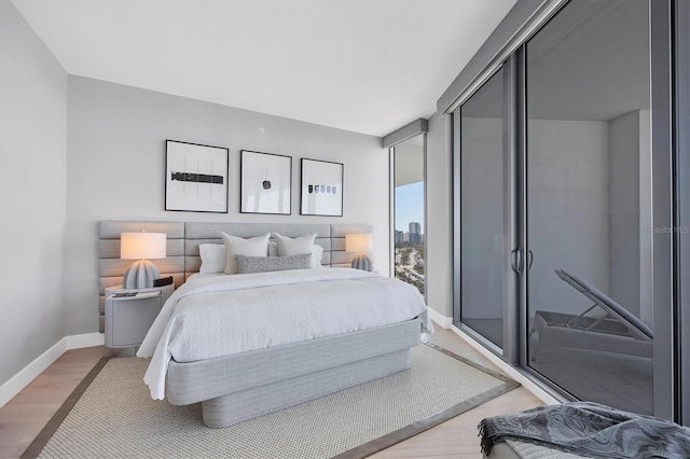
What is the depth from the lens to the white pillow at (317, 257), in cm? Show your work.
Edge pixels: (317, 244), (313, 267)
True size parallel to the image plane ~ 31.0 cm
Apparent size = sqrt((317 - 313)**2 + (267 - 244)**2) = 23 px
Focal length ~ 290 px
Depth = focal length * true size / apparent size = 290 * 31.0 / 23 = 390.9 cm
